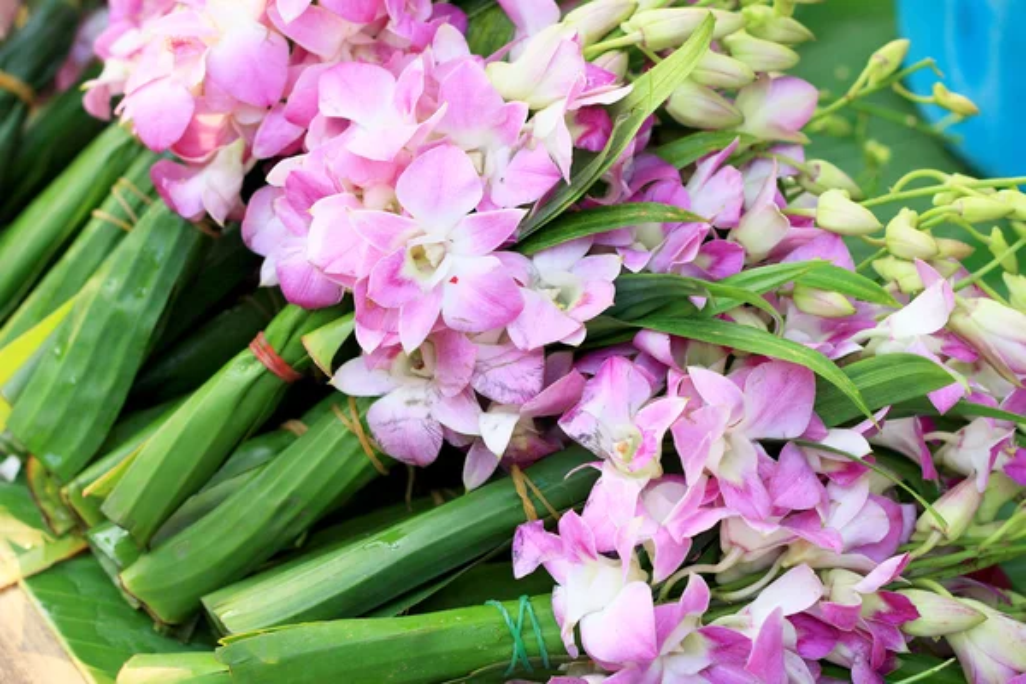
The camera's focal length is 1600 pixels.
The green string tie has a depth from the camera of 58.5 centimetres.
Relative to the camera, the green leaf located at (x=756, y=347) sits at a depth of 56.7 centimetres.
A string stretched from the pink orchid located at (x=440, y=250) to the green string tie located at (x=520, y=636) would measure 14.4 centimetres.
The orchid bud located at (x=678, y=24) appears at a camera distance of 60.5 centimetres.
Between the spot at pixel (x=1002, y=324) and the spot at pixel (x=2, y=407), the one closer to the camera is the spot at pixel (x=1002, y=324).
